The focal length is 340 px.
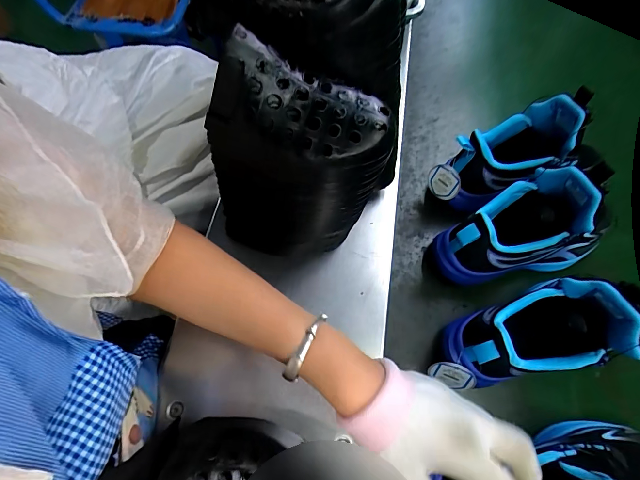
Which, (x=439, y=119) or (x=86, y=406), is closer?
(x=86, y=406)

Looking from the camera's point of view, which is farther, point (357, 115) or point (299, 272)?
point (299, 272)

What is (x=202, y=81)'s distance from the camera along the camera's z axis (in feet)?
1.882

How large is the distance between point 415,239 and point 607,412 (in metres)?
0.294

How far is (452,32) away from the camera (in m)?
0.655

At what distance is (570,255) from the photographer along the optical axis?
434mm

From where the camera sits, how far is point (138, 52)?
0.733 m

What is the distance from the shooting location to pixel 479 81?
61.1cm

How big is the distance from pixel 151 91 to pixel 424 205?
0.501 meters

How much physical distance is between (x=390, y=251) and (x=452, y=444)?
25.9cm

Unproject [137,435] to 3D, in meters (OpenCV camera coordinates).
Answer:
(-0.163, 0.174, 0.307)

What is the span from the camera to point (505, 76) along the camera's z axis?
0.628 metres

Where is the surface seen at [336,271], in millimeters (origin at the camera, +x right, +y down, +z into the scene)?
(21, 39, 427)

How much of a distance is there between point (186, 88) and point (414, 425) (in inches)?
23.23

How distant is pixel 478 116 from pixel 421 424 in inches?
21.40

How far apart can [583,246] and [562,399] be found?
0.614 ft

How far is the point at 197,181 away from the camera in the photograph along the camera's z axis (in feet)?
1.923

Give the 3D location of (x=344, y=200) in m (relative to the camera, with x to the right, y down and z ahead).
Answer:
(0.023, -0.036, 0.314)

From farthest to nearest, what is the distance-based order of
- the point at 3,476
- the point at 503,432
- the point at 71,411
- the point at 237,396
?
1. the point at 237,396
2. the point at 503,432
3. the point at 71,411
4. the point at 3,476

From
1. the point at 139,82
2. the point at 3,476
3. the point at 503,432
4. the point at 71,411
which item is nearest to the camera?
the point at 3,476

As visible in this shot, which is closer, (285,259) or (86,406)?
(86,406)

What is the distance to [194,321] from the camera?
29.6cm

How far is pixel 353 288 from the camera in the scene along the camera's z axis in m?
0.418
